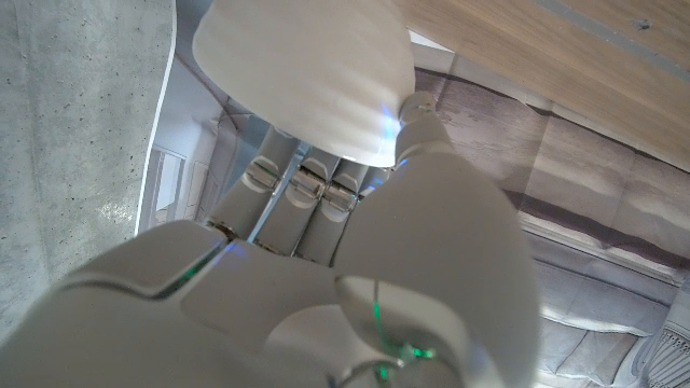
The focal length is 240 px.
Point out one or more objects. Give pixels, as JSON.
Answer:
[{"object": "bowl", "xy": [307, 74]}]

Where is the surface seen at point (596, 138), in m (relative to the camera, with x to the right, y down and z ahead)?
(0.560, -0.123, 0.522)

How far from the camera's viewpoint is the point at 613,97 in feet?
1.221

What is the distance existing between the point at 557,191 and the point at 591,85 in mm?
231

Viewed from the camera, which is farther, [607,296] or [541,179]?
[607,296]

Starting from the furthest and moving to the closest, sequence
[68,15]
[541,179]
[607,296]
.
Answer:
[607,296] > [541,179] > [68,15]

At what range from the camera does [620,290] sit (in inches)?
23.03

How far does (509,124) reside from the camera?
51.2 cm

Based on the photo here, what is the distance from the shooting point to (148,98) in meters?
0.563

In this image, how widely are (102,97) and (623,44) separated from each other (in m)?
0.776

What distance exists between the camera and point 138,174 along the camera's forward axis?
0.614 meters

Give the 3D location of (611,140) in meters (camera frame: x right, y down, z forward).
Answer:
(0.597, -0.120, 0.526)

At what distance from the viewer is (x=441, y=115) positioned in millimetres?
519

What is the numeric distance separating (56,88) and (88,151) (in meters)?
0.120

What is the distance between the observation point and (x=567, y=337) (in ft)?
2.001

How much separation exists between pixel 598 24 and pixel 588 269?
1.824 ft

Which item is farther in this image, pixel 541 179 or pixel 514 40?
pixel 541 179

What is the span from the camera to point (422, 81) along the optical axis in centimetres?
50.3
